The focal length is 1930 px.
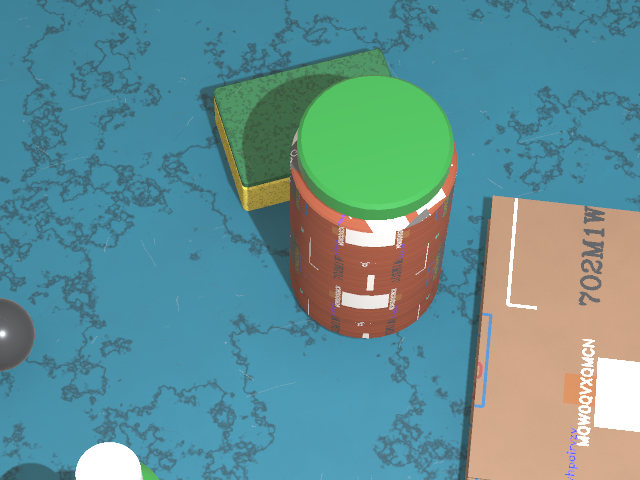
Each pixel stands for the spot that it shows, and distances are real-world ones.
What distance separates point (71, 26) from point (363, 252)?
11.37 inches

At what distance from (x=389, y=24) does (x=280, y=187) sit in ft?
0.464

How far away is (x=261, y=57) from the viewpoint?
1151 millimetres

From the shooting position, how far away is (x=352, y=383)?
105.5 centimetres

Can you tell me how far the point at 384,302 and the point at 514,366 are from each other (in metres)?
0.078

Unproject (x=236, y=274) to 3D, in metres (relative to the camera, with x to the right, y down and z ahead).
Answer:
(-0.047, 0.019, 1.084)

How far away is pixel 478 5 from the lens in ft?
3.842

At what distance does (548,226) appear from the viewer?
1069 mm

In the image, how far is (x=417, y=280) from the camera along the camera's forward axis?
3.336 feet

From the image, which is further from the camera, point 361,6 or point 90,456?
point 361,6

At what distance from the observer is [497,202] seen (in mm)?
1076

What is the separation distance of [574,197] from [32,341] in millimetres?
320

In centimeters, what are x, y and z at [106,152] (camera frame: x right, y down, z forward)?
(-12.4, -5.1, 111.9)

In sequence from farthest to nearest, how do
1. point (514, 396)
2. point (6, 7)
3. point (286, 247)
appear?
point (6, 7), point (286, 247), point (514, 396)

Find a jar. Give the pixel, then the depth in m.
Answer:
(370, 204), 0.935 m

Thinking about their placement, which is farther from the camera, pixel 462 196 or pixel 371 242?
pixel 462 196

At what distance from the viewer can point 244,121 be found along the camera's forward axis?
109.1 centimetres

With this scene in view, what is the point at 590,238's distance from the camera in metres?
1.066
